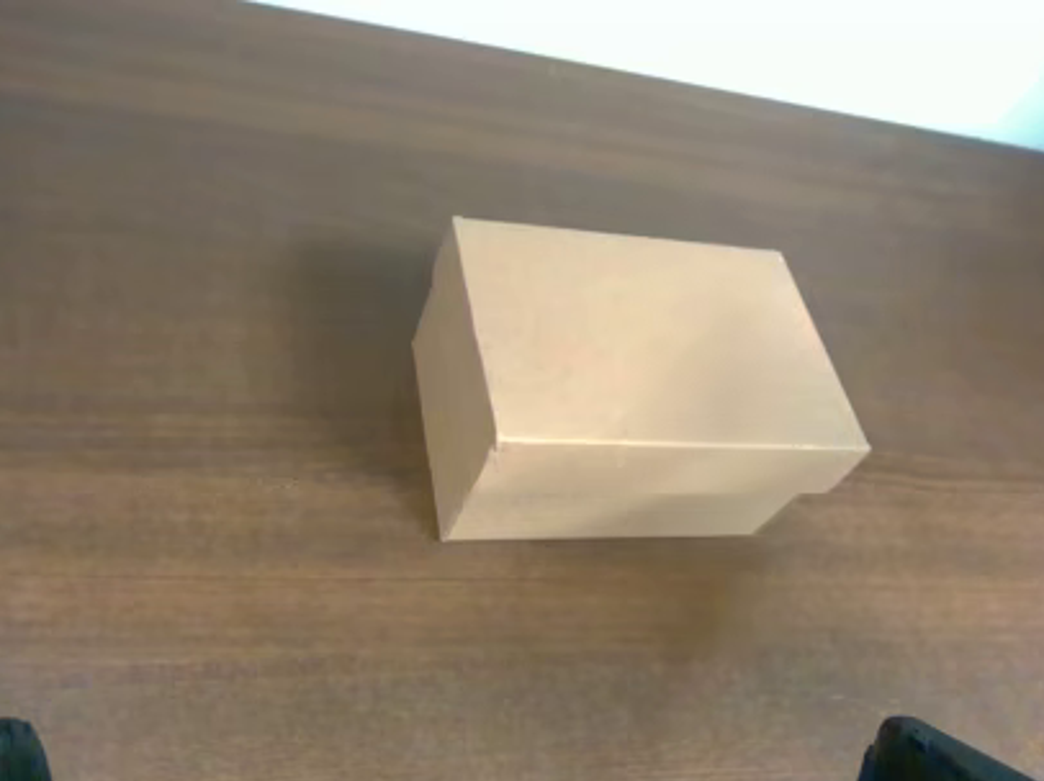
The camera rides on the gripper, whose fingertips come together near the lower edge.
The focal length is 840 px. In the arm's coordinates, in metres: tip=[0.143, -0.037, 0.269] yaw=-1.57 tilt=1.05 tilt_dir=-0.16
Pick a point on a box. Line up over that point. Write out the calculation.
Box: pixel (636, 409)
Spot straight below the gripper: below the image
Gap right in the image ≈ 0.131 m
Gap up in the image ≈ 0.205 m
Image right, in the arm's axes = (cos(yaw), sin(yaw)) = (cos(-1.57), sin(-1.57)) = (0.001, -1.000)
Image up, in the arm's axes = (-sin(yaw), cos(yaw)) = (1.000, 0.001)
Move = gap right × image right + gap up × image up = 0.131 × (0.001, -1.000) + 0.205 × (1.000, 0.001) = (0.205, -0.131) m
Goal = tip + move = (0.143, -0.037) + (0.205, -0.131) = (0.348, -0.168) m
Distance to move = √(0.205² + (-0.131)²) = 0.243 m
Lined up already (within 0.02 m)? 0.243 ≥ 0.02, so no
